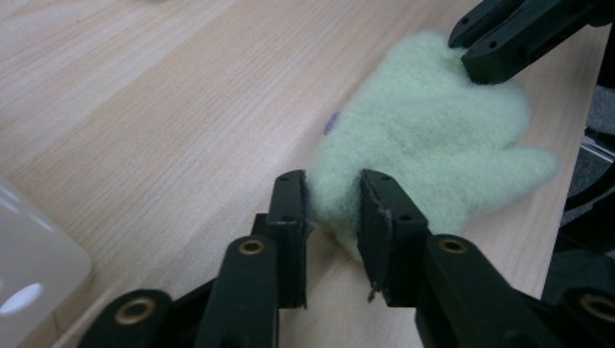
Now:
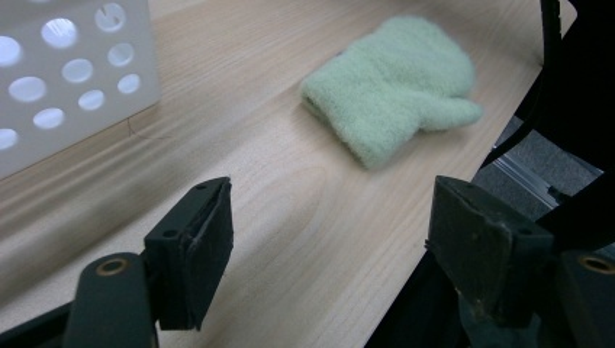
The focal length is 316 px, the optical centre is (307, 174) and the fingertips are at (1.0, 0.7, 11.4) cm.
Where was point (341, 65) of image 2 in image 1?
[340, 148]
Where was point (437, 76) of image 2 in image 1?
[481, 124]
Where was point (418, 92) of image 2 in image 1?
[457, 155]
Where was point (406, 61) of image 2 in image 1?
[435, 114]
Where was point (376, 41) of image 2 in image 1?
[381, 94]
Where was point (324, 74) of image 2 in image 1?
[323, 175]
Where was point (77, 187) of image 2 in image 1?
out of view
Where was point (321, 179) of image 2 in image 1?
[345, 326]
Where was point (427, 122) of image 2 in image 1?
[479, 208]
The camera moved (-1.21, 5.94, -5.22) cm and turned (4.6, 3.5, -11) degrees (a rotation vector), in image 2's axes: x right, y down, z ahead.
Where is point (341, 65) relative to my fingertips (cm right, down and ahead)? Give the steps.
Match in image 1: (340, 148)
Lens distortion: small
Corrected for the turn = (340, 148) rotated by (-4.6, -3.5, 11) degrees = (323, 178)
Disparity in y = 178 - 65 = 113 px
Pixels from centre = 178 - 174 = 4 px
Depth = (focal length * move down - pixels from centre * move ahead) / disparity = (316 * 5.94 - 4 * (-5.22)) / 113 = (1877.04 - (-20.88)) / 113 = 1897.92 / 113 = 16.8 cm
Right of the camera = (x - centre x) * depth / focal length = (341 - 307) * 16.8 / 316 = 1.8 cm
Down from the camera = (y - centre y) * depth / focal length = (65 - 174) * 16.8 / 316 = -5.8 cm
From the fingertips = (right, down, depth) - fingertips = (1.8, -5.8, 16.8) - (1.0, 0.7, 11.4) = (0.8, -6.5, 5.4) cm
Between the fingers? no
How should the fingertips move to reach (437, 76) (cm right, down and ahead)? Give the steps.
Match in image 1: (481, 124)
Lens distortion: small
Corrected for the turn = (481, 124) rotated by (-4.6, -3.5, 11) degrees = (460, 182)
Disparity in y = 182 - 76 = 106 px
Pixels from centre = 182 - 174 = 8 px
Depth = (focal length * move down - pixels from centre * move ahead) / disparity = (316 * 5.94 - 8 * (-5.22)) / 106 = (1877.04 - (-41.76)) / 106 = 1918.8 / 106 = 18.1 cm
Right of the camera = (x - centre x) * depth / focal length = (437 - 307) * 18.1 / 316 = 7.4 cm
Down from the camera = (y - centre y) * depth / focal length = (76 - 174) * 18.1 / 316 = -5.6 cm
From the fingertips = (right, down, depth) - fingertips = (7.4, -5.6, 18.1) - (1.0, 0.7, 11.4) = (6.4, -6.3, 6.7) cm
Between the fingers? no
